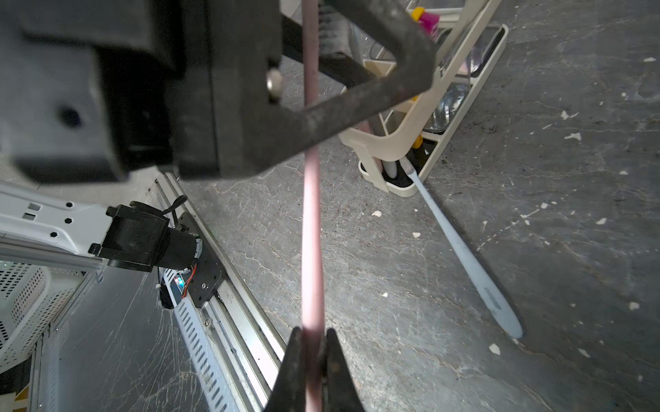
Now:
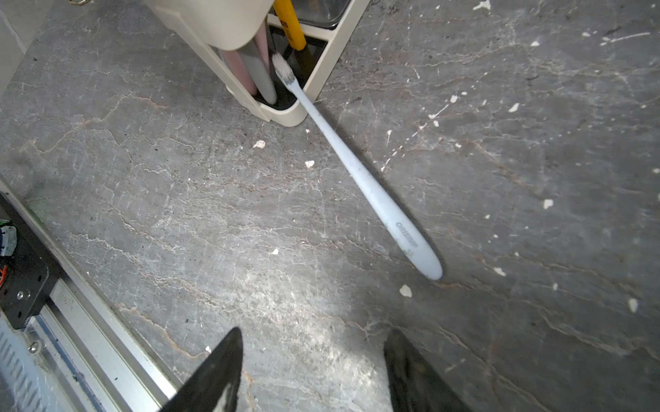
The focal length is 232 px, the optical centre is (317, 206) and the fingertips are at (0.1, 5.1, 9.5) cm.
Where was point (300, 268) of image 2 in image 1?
[404, 311]
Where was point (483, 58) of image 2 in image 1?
[572, 177]
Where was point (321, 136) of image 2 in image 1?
[429, 216]
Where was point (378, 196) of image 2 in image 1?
[474, 270]
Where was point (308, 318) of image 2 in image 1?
[409, 351]
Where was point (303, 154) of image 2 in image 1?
[412, 226]
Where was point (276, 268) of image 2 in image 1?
[385, 307]
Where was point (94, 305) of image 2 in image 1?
[246, 303]
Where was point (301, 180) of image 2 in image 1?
[409, 246]
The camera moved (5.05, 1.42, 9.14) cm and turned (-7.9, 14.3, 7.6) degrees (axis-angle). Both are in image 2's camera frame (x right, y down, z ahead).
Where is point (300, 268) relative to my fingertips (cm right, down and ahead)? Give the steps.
Same point in image 1: (404, 311)
Lens distortion: small
Corrected for the turn = (404, 311) rotated by (7.9, -14.3, -7.6) degrees = (350, 262)
Shift in x = 350 - 300 = 50 px
Pixels from centre = 350 - 317 = 33 px
Depth = (focal length · move right - pixels from centre · move ahead) / shift = (232 · 5.05 - 33 · 9.14) / 50 = (1171.6 - 301.62) / 50 = 869.98 / 50 = 17.4 cm
Right of the camera ≈ -1.3 cm
Down from the camera ≈ 4.4 cm
Offset = (right, down, depth) - fingertips = (-1.3, 4.4, 17.4) - (0.1, 5.1, 9.5) = (-1.4, -0.7, 7.9) cm
Between the fingers? no
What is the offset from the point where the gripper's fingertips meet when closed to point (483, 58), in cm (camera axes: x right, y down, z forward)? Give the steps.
Same point in image 1: (572, 177)
Lens distortion: small, but non-square pixels can throw off triangulation
Depth ≈ 16.4 cm
Right of the camera ≈ 11.8 cm
Down from the camera ≈ -9.8 cm
Offset = (right, down, depth) - fingertips = (11.8, -9.8, 16.4) - (0.1, 5.1, 9.5) = (11.7, -14.9, 6.9) cm
Between the fingers? no
